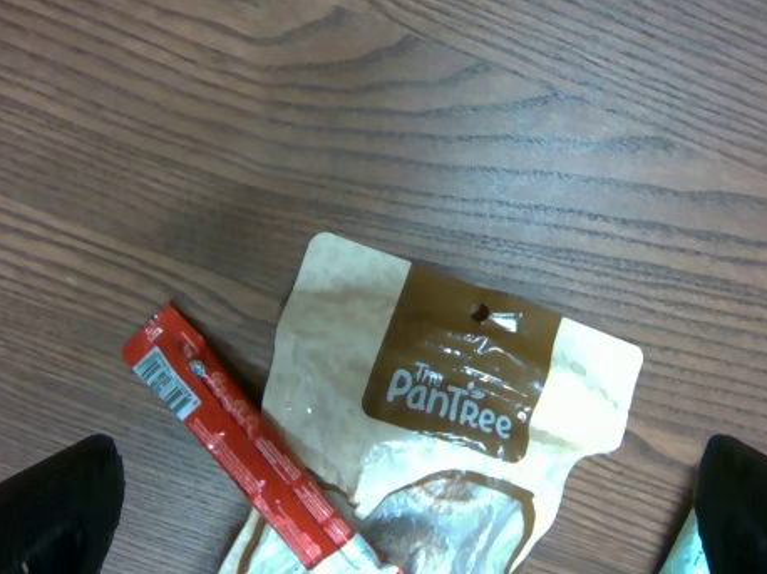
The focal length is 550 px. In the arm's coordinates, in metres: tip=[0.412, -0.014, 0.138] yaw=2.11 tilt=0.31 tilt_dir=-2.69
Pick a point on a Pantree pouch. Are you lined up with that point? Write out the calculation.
Pantree pouch: pixel (444, 392)
Going straight down, the gripper lands at: (388, 311)
Offset right in the picture ≈ 0.023 m
Offset up in the picture ≈ -0.032 m
Picture right, in the arm's axes = (cos(yaw), sin(yaw)) = (cos(2.11), sin(2.11)) = (-0.513, 0.858)
Picture up, in the arm's axes = (-sin(yaw), cos(yaw)) = (-0.858, -0.513)
Move = offset right * picture right + offset up * picture up = 0.023 * (-0.513, 0.858) + (-0.032) * (-0.858, -0.513) = (0.016, 0.036) m
New position = tip + move = (0.412, -0.014) + (0.016, 0.036) = (0.428, 0.022) m
Length of the move = sqrt(0.016^2 + 0.036^2) = 0.039 m
Lined up (within 0.02 m)? 0.039 >= 0.02, so no
